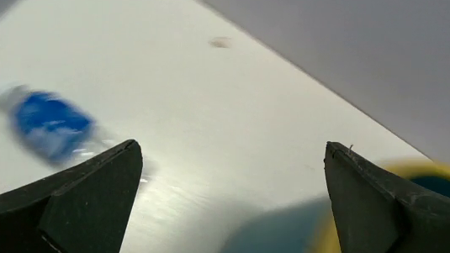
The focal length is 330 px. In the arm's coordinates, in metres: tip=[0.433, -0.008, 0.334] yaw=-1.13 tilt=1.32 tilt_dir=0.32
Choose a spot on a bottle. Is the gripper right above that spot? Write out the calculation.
Bottle: at (63, 134)
Spot straight below the gripper: (126, 215)
Offset right in the image ≈ -0.086 m
Offset up in the image ≈ 0.077 m
Image right, in the arm's axes = (cos(yaw), sin(yaw)) = (cos(-1.13), sin(-1.13)) = (0.427, -0.904)
Image up, in the arm's axes = (-sin(yaw), cos(yaw)) = (0.904, 0.427)
Move = offset right * image right + offset up * image up = -0.086 * (0.427, -0.904) + 0.077 * (0.904, 0.427) = (0.033, 0.111) m
Goal = tip + move = (0.433, -0.008) + (0.033, 0.111) = (0.466, 0.103) m
Length of the move = sqrt(0.033^2 + 0.111^2) = 0.116 m
Lined up (within 0.02 m)? 0.116 >= 0.02, so no
